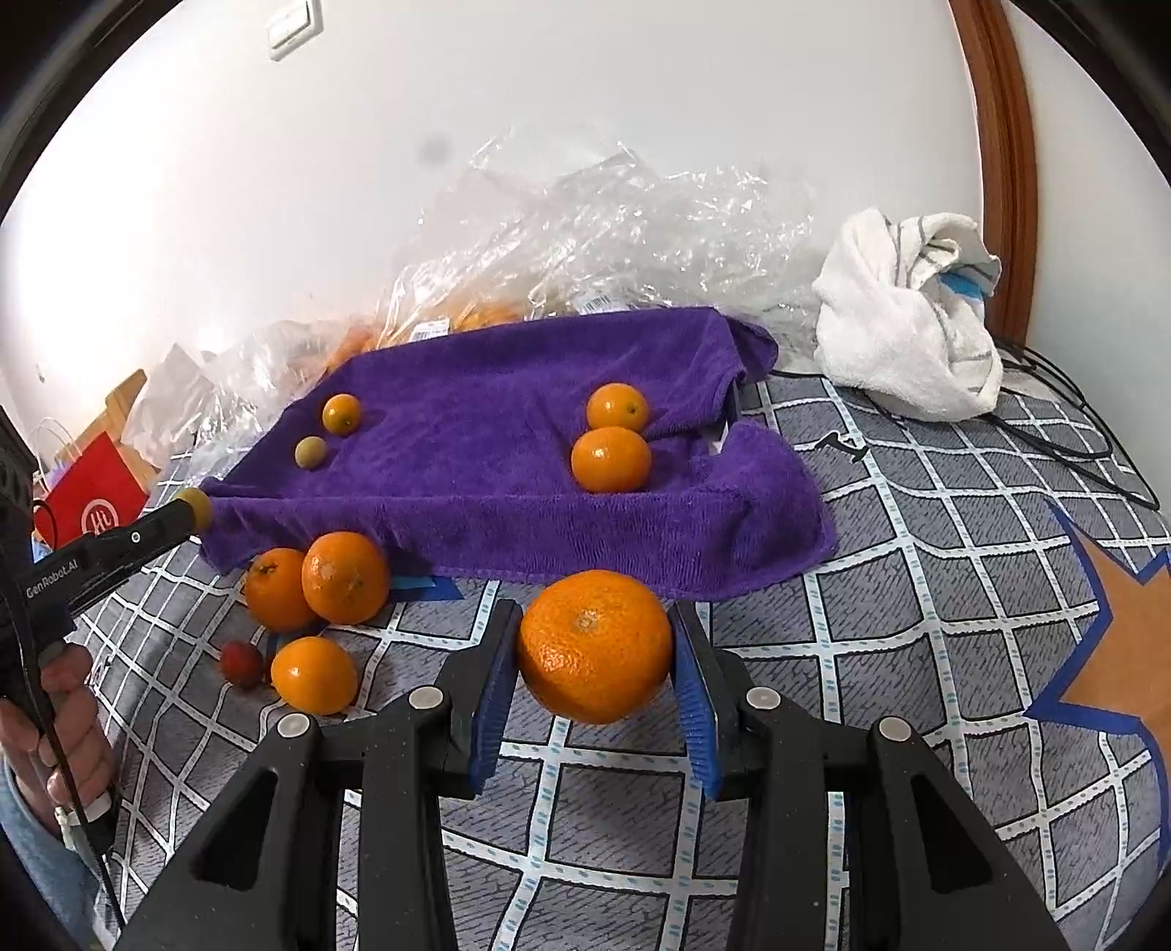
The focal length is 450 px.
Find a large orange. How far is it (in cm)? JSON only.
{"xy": [595, 635], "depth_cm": 9.7}
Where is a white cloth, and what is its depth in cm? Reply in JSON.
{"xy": [896, 335], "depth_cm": 19.3}
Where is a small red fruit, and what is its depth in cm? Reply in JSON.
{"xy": [241, 665], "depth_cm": 14.8}
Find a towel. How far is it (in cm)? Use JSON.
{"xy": [453, 470], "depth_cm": 24.8}
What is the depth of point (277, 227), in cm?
41.4
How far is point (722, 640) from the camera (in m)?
0.145
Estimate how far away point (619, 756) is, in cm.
12.0
